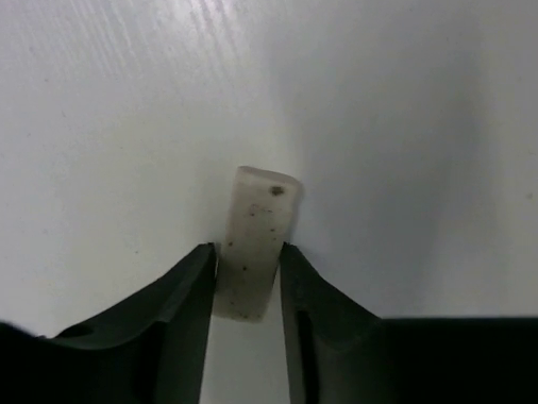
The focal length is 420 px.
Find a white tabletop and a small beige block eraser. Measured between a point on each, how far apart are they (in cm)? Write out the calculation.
White tabletop: at (80, 107), depth ≈ 13.5 cm
Small beige block eraser: at (262, 226), depth ≈ 13.7 cm
Gap in the image plane ≈ 7.1 cm
Depth gap = 13.7 - 13.5 = 0.2 cm
Straight-line distance = sqrt(gap in the image plane^2 + depth gap^2) = sqrt(7.1^2 + 0.2^2) = 7.1 cm
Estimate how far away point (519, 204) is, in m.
0.14
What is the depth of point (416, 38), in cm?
12.2
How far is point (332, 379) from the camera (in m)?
0.05
